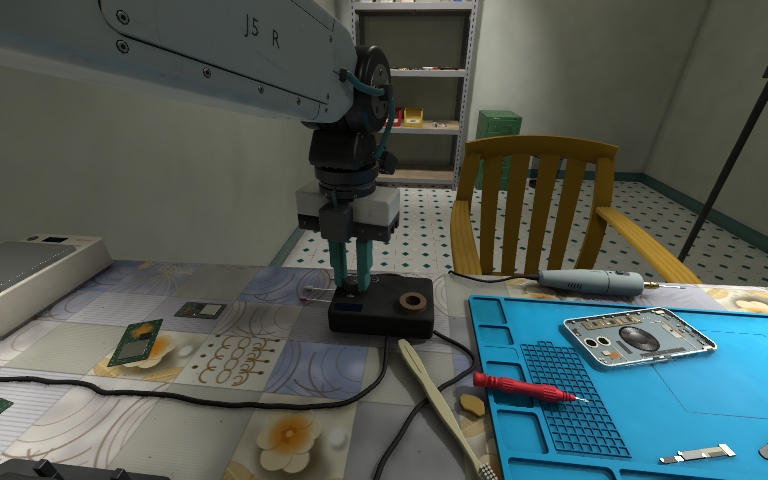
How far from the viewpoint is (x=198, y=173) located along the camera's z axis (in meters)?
1.11

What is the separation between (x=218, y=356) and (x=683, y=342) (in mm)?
555

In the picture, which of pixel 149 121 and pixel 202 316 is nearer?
pixel 202 316

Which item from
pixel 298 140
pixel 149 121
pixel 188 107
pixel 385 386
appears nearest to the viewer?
pixel 385 386

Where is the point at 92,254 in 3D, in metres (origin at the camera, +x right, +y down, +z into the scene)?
(-0.449, 0.022, 0.510)

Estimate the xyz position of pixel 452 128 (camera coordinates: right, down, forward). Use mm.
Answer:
(563, -916, 2722)

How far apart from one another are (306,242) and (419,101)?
1.79 metres

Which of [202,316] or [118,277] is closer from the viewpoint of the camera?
[202,316]

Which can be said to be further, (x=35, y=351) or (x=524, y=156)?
(x=524, y=156)

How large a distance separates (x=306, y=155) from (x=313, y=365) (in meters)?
2.00

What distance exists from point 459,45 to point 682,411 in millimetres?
3089

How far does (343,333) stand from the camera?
41.7 cm

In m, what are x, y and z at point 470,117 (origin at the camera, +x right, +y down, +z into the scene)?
(0.800, -1.133, 3.063)

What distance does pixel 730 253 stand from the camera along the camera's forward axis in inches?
79.19

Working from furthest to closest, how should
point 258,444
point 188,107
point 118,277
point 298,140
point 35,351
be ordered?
1. point 298,140
2. point 188,107
3. point 118,277
4. point 35,351
5. point 258,444

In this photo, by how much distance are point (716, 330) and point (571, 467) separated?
1.021ft

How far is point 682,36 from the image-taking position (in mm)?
2623

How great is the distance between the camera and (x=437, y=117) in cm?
309.1

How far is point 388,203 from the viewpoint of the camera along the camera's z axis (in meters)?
0.34

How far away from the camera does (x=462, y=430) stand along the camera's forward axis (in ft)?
1.01

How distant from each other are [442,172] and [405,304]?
2.81 meters

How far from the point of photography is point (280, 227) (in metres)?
1.83

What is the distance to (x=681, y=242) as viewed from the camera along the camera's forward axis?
2129mm
